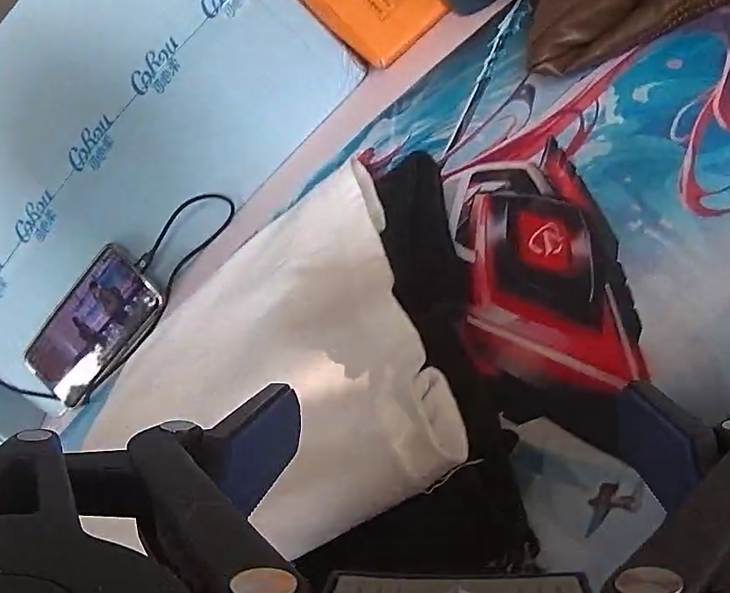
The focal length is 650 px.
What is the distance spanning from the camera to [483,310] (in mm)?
235

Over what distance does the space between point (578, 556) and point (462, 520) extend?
0.042m

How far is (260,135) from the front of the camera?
56.5cm

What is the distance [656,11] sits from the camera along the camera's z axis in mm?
240

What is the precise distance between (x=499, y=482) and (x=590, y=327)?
54 mm

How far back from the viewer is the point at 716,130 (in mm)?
196

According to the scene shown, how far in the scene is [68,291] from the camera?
0.580 meters

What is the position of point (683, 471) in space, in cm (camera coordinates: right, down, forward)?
(5.0, 3.0, 9.5)

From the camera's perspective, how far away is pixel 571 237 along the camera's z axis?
8.78 inches

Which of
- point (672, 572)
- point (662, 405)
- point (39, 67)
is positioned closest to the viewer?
point (672, 572)

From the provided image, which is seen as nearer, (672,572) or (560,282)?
(672,572)

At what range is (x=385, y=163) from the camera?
39.5 centimetres

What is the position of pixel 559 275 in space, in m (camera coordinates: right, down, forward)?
(0.066, -0.007, 0.216)

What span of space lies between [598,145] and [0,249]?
0.539m

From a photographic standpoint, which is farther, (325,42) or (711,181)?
(325,42)

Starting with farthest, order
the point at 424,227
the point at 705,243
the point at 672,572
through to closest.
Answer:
the point at 424,227
the point at 705,243
the point at 672,572

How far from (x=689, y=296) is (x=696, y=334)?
14 mm

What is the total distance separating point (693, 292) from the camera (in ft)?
0.548

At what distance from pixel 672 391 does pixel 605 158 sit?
114 millimetres

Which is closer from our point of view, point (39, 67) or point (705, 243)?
point (705, 243)

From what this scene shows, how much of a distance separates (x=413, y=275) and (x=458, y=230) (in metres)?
0.031

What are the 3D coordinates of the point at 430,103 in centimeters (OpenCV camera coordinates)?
(4.0, -12.3, 40.5)

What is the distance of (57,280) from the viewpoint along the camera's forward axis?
576 mm
